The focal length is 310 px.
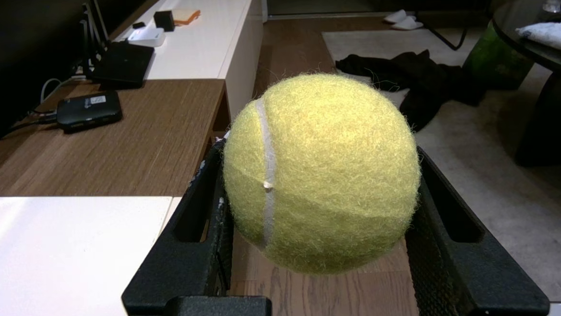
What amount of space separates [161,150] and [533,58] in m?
0.914

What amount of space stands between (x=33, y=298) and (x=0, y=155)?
1.037 ft

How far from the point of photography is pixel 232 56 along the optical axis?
2.676 ft

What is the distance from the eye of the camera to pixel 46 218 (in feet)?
1.415

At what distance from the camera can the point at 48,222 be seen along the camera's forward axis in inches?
16.75

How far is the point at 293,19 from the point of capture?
7.343 feet

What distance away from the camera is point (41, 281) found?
36.2 centimetres

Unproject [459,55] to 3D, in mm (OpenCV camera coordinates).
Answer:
(1015, -579, 1761)

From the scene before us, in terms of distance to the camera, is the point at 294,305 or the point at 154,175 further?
the point at 294,305

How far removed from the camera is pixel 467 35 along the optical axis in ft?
6.433

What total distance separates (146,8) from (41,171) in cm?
93.7

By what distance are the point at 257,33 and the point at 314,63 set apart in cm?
40.7

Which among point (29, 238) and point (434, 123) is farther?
point (434, 123)

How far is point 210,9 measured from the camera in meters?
1.113

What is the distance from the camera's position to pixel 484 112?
1.291 metres

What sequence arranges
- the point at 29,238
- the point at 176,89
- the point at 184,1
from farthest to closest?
the point at 184,1
the point at 176,89
the point at 29,238

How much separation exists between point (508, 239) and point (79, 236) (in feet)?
3.274

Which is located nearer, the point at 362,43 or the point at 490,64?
the point at 490,64

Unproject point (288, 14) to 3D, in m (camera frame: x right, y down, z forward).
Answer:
(0.055, -1.060, 2.330)

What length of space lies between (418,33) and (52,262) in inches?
86.86

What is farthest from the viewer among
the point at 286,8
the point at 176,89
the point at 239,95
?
the point at 286,8

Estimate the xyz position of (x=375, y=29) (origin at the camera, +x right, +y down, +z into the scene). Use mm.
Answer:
(628, -850, 2072)

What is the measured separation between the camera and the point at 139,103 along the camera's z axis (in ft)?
2.094
